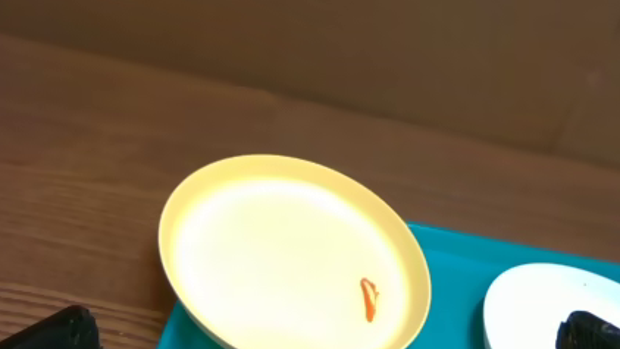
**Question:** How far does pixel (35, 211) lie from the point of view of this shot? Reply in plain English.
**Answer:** From the lens, pixel (35, 211) is about 13.6 inches away.

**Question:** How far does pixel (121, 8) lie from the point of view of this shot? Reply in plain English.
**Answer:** From the lens, pixel (121, 8) is about 22.7 inches away.

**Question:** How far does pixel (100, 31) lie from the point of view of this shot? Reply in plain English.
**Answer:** From the lens, pixel (100, 31) is about 23.4 inches away.

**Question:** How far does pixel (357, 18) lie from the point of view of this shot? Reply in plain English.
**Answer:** From the lens, pixel (357, 18) is about 21.9 inches away.

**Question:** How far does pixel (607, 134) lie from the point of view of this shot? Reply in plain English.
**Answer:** From the lens, pixel (607, 134) is about 24.2 inches away.

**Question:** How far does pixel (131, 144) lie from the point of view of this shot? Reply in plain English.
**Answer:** From the lens, pixel (131, 144) is about 17.4 inches away.

